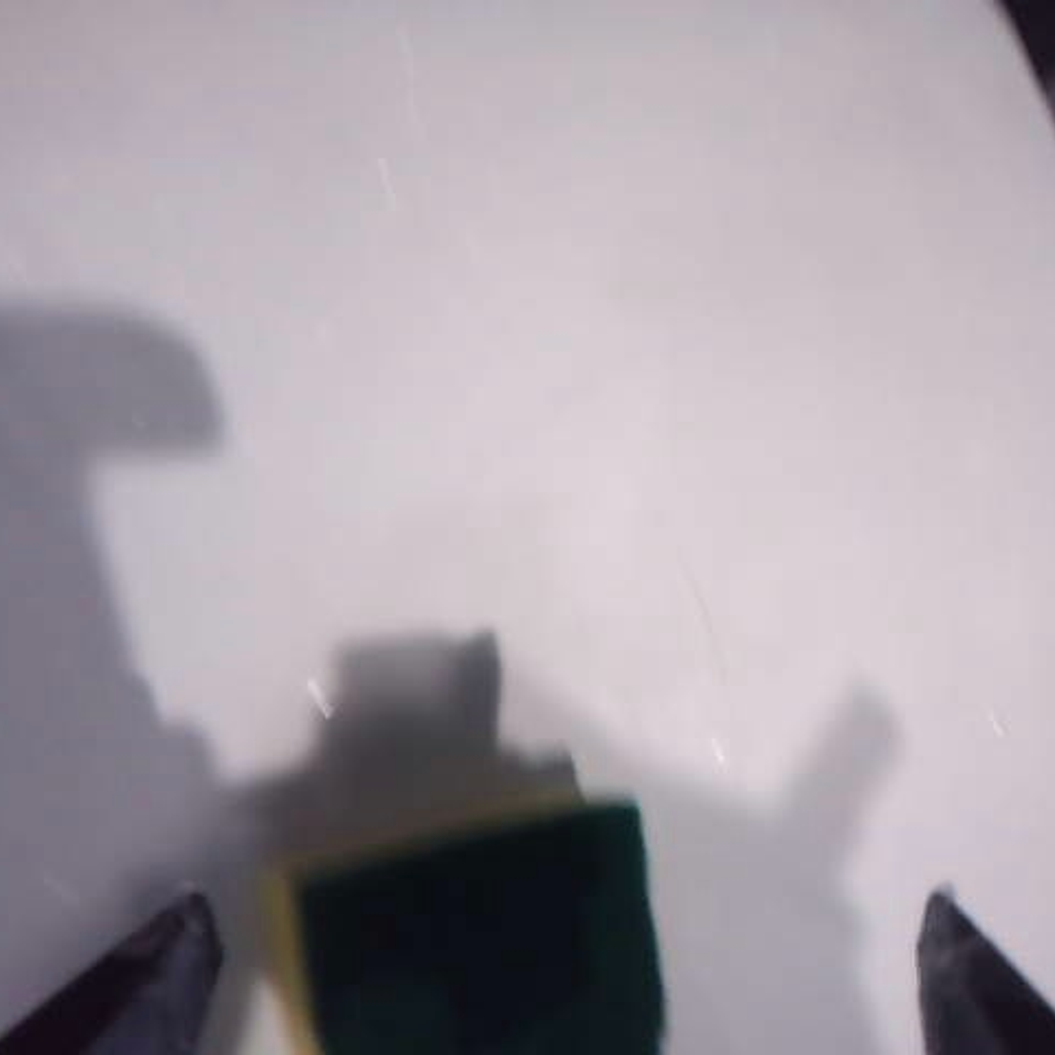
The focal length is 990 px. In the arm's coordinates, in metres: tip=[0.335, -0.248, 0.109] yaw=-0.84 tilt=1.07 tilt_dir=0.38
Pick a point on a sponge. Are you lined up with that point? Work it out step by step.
Sponge: pixel (478, 946)
Where the gripper would land if lowered straight down: (306, 962)
Offset right in the image ~ 0.029 m
Offset up in the image ~ 0.004 m
Image right, in the arm's axes = (cos(yaw), sin(yaw)) = (cos(-0.84), sin(-0.84)) = (0.667, -0.745)
Image up, in the arm's axes = (-sin(yaw), cos(yaw)) = (0.745, 0.667)
Move = offset right * image right + offset up * image up = 0.029 * (0.667, -0.745) + 0.004 * (0.745, 0.667) = (0.022, -0.019) m
New position = tip + move = (0.335, -0.248) + (0.022, -0.019) = (0.357, -0.267) m
Distance to move = sqrt(0.022**2 + (-0.019)**2) = 0.029 m
Lined up (within 0.02 m)? 0.029 >= 0.02, so no
